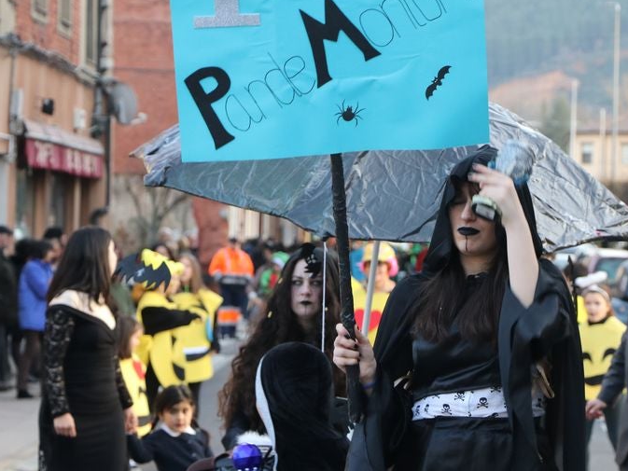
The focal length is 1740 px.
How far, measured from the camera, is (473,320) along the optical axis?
4.70m

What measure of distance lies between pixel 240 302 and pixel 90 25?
6802mm

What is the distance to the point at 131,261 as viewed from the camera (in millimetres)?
9907

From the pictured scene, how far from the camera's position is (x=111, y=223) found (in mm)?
43074

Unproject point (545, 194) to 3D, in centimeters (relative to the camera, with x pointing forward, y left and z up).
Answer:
(611, -81, 14)

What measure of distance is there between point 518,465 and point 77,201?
81.9ft

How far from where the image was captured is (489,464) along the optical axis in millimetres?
4659

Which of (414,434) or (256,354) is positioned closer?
(414,434)

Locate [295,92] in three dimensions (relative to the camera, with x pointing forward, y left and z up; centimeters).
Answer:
(501, 5, 41)

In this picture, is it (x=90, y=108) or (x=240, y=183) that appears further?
(x=90, y=108)

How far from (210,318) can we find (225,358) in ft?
48.5

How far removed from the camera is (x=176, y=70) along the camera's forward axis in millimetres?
5083

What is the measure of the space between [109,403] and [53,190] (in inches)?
749

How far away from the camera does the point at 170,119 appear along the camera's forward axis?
163 feet

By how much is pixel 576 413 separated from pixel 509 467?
0.24m

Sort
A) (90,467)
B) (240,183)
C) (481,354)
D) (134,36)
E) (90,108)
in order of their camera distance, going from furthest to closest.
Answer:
(134,36) > (90,108) > (90,467) > (240,183) > (481,354)

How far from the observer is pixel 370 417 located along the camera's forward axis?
189 inches

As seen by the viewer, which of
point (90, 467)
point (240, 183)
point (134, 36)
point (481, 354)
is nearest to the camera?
point (481, 354)

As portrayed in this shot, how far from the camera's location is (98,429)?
27.7ft

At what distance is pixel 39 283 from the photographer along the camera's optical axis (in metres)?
19.8

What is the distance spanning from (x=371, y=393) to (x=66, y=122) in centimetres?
2321

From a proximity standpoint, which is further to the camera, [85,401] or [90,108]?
[90,108]

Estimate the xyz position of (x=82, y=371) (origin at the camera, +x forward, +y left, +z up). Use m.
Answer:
(8.41, 1.12, -0.66)
